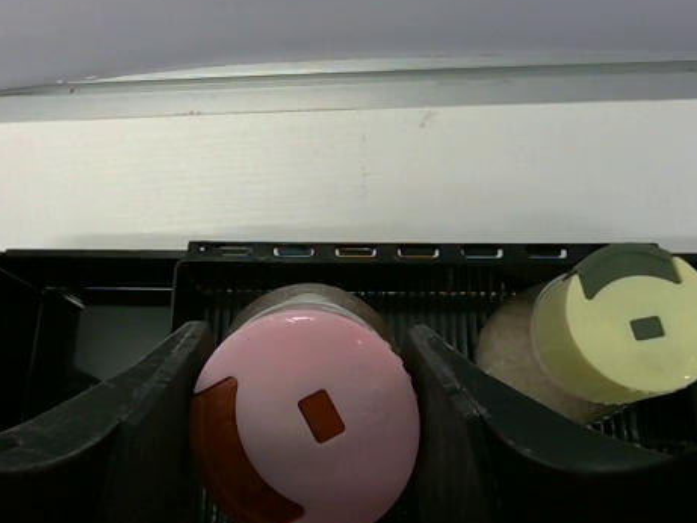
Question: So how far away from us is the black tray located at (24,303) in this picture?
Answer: 0.277 m

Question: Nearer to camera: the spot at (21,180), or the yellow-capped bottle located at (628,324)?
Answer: the yellow-capped bottle located at (628,324)

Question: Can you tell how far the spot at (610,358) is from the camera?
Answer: 0.184 m

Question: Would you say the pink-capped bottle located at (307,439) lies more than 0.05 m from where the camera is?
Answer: yes

